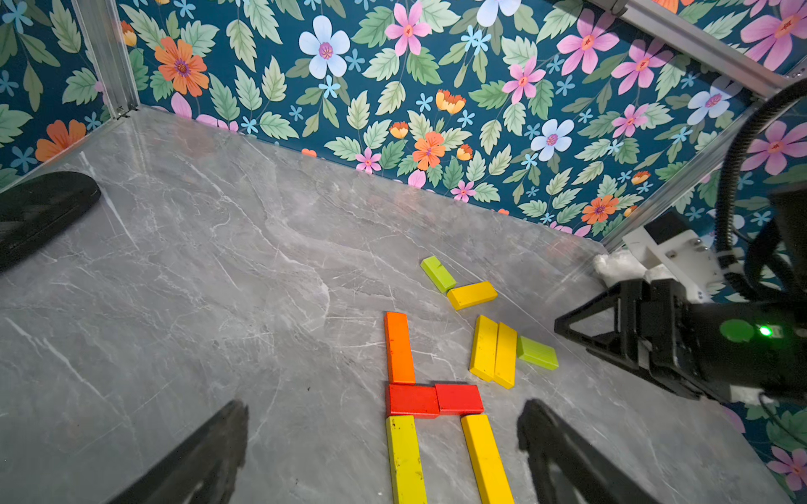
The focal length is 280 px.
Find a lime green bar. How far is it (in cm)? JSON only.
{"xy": [534, 352], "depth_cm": 43.0}
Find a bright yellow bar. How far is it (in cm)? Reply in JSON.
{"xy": [508, 337], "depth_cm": 43.0}
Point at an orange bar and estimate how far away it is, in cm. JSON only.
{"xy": [396, 328], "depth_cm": 37.3}
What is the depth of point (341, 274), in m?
0.418
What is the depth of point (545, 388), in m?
0.410
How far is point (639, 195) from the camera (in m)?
0.720
